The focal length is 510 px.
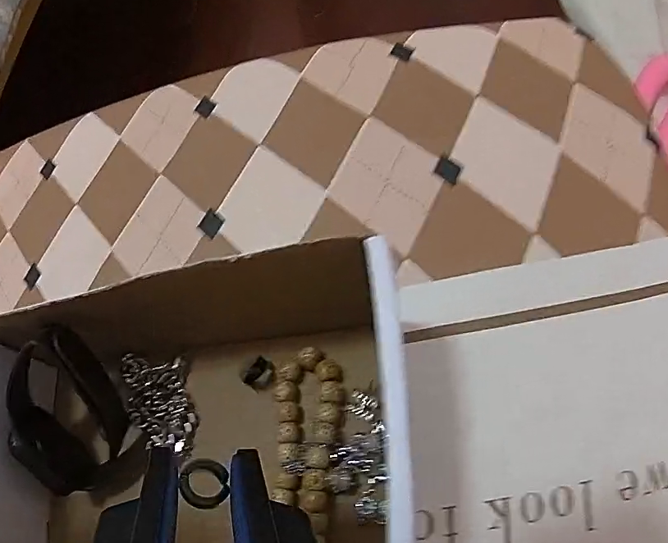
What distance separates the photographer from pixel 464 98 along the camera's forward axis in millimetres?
252

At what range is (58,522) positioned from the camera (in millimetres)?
196

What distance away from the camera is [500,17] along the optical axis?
89.7 centimetres

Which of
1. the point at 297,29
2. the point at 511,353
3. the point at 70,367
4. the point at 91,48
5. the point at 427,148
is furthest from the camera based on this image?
the point at 91,48

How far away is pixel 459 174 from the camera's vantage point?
0.235 meters

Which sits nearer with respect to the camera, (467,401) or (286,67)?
(467,401)

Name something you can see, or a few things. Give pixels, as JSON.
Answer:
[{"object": "wooden bead bracelet", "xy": [309, 426]}, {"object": "small dark ring", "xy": [258, 373]}, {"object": "black bangle", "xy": [59, 426]}, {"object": "silver chain", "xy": [157, 394]}]

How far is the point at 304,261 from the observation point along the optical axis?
0.159 meters

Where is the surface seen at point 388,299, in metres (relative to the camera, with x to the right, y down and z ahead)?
(0.015, 0.008, 0.140)

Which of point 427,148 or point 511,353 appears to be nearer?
point 511,353

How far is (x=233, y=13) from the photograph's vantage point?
3.459 ft

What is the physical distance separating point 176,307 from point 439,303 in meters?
0.107

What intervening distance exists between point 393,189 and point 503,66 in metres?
0.105

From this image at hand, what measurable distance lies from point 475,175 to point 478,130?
0.028m

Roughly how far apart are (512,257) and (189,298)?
13.7 cm

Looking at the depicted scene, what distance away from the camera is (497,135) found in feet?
0.785

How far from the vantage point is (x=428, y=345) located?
0.671 ft

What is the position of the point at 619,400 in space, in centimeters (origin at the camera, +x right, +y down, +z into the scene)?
(12.1, 4.6, 17.9)
